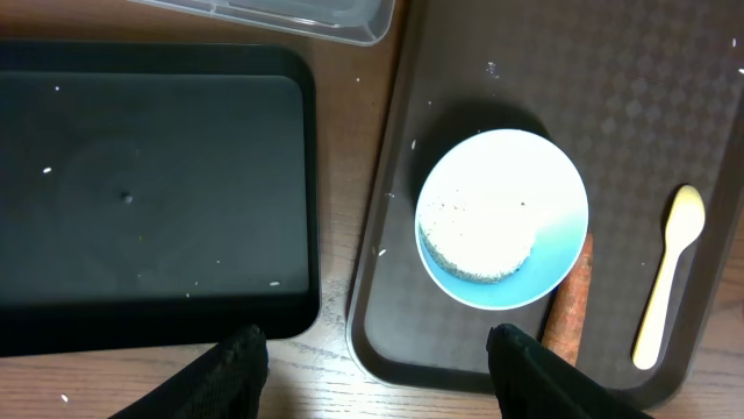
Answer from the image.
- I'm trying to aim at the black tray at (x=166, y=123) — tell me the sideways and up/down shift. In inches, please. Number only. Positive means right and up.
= (-5.6, 0.4)
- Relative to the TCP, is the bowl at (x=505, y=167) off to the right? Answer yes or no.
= Yes.
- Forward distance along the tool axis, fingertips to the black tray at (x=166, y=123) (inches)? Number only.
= 7.4
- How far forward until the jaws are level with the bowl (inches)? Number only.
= 7.6
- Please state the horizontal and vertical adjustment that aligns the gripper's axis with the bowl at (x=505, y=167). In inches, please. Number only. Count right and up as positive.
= (3.8, -0.9)
